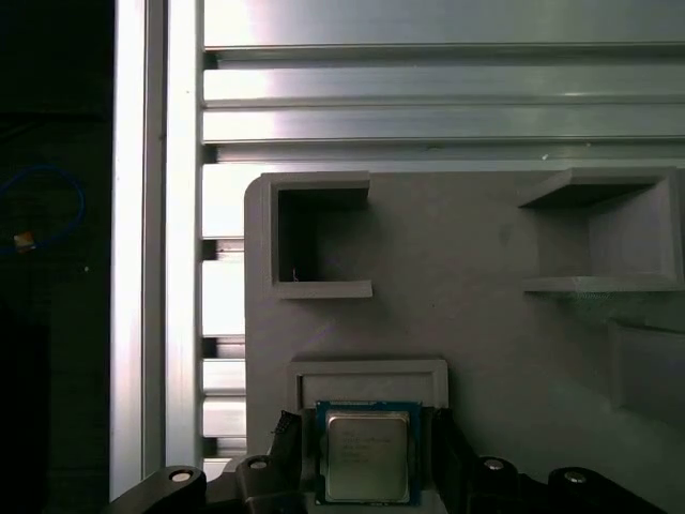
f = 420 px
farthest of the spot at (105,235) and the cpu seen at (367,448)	the spot at (105,235)
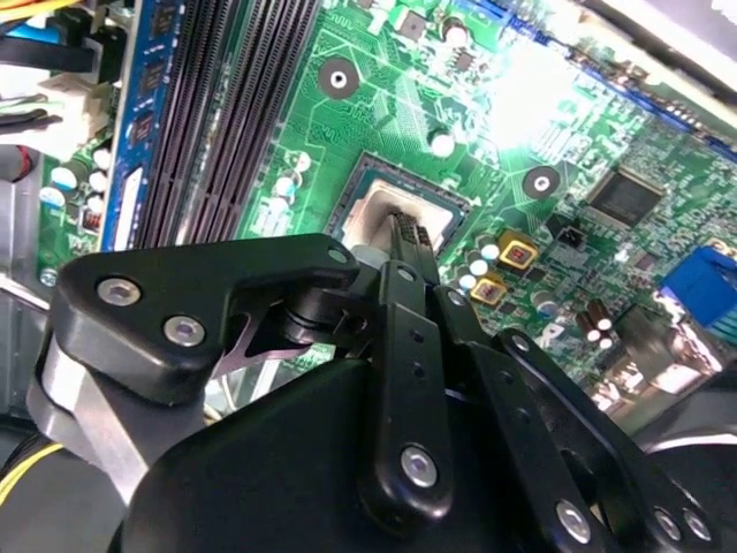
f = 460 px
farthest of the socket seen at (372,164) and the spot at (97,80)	the socket seen at (372,164)
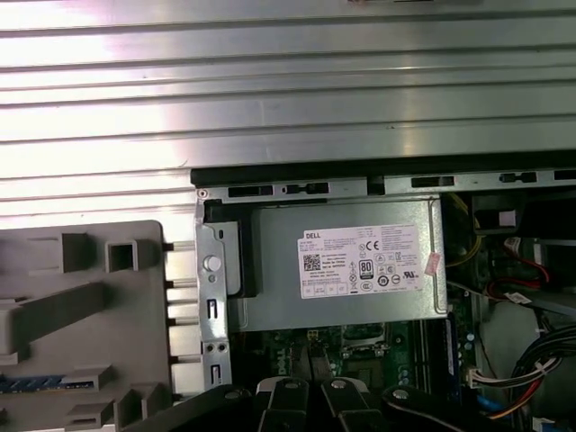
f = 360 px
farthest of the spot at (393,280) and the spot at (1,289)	the spot at (1,289)
